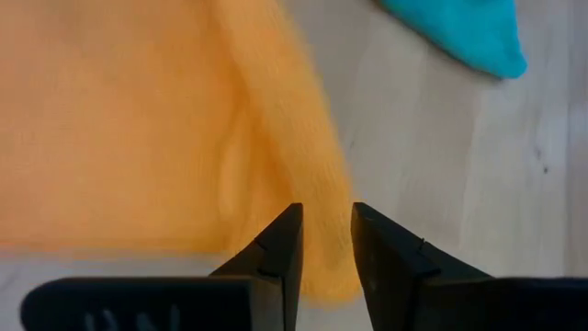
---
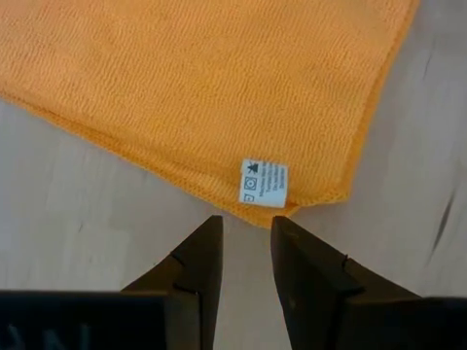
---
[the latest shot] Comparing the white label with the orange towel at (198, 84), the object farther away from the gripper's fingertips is the orange towel.
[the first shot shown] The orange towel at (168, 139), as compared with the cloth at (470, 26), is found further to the left in the image.
